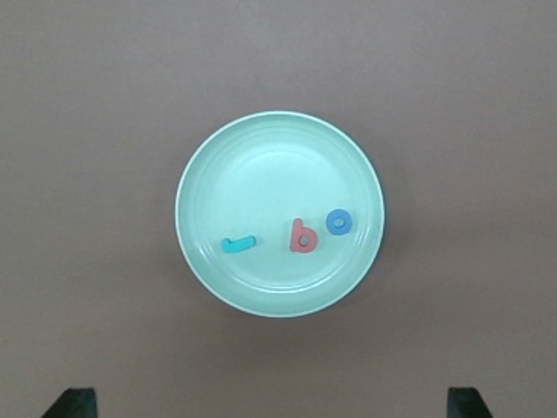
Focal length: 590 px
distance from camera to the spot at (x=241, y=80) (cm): 56.9
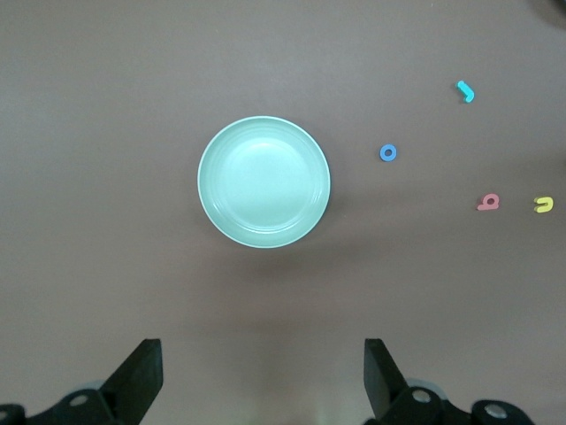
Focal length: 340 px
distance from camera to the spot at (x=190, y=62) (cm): 49.4
